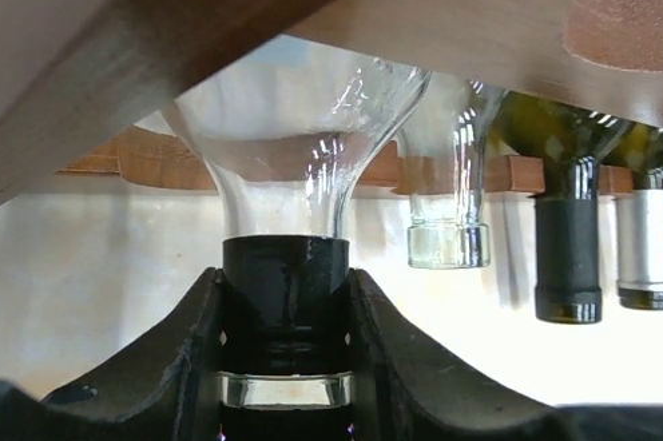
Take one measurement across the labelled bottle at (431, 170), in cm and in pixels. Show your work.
Actual span ≈ 3.0 cm
Edges: (402, 168), (483, 174)
Apparent span = sqrt((483 - 402)^2 + (174 - 168)^2) = 81 px
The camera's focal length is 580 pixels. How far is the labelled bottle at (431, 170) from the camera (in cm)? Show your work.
Depth = focal length * actual span / apparent span = 580 * 3.0 / 81 = 21.5 cm
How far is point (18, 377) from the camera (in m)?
0.15
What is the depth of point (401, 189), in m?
0.22
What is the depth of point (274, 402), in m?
0.11
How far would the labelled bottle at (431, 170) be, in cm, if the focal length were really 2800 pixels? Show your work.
Depth = focal length * actual span / apparent span = 2800 * 3.0 / 81 = 103.7 cm
